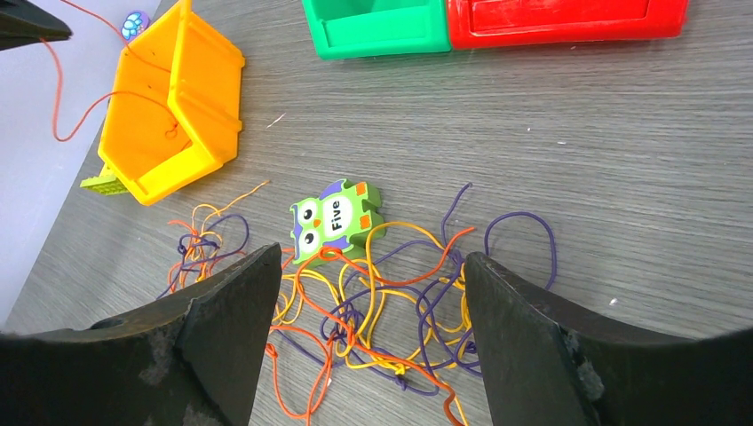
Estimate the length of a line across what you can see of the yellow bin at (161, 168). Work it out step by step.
Real size ~ 17.9 cm
Edge pixels: (107, 166), (238, 50)
Size in pixels = sqrt((238 - 107)**2 + (166 - 50)**2) = 175 px
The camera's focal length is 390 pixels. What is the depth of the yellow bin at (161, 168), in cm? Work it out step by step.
Depth = focal length * real size / size in pixels = 390 * 17.9 / 175 = 39.9 cm
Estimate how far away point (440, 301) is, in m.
0.228
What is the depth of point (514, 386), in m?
0.096
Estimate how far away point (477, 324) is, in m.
0.131
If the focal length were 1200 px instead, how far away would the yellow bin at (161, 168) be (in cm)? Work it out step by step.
Depth = focal length * real size / size in pixels = 1200 * 17.9 / 175 = 122.7 cm
